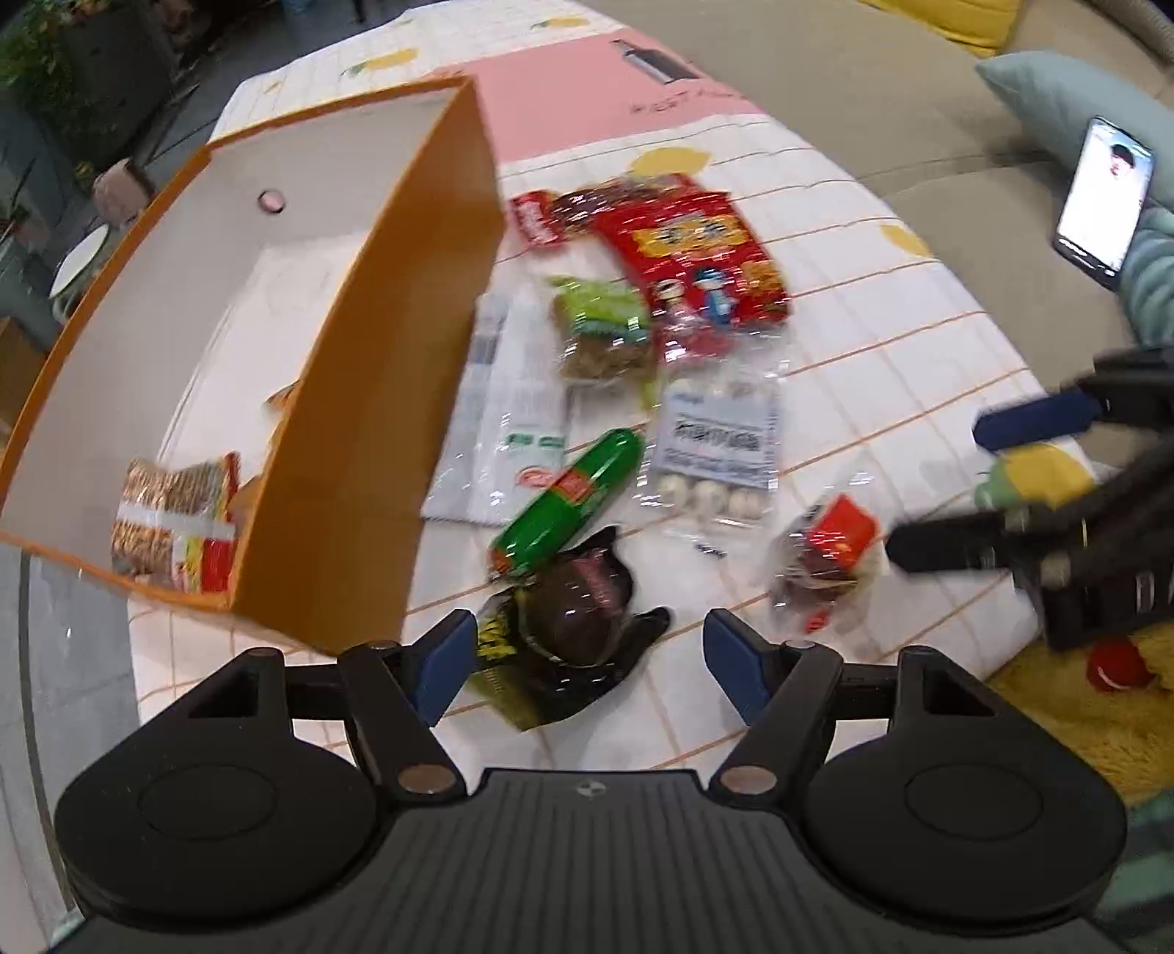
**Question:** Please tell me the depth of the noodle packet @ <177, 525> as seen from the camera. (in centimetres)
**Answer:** 21 cm.

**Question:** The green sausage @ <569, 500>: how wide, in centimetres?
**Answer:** 2 cm.

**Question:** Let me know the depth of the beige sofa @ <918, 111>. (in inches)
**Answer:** 16 in.

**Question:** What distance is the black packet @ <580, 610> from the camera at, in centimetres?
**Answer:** 20 cm.

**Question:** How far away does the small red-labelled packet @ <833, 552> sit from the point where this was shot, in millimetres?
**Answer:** 188 mm.

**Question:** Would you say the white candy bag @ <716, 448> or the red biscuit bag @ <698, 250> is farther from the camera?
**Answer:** The red biscuit bag.

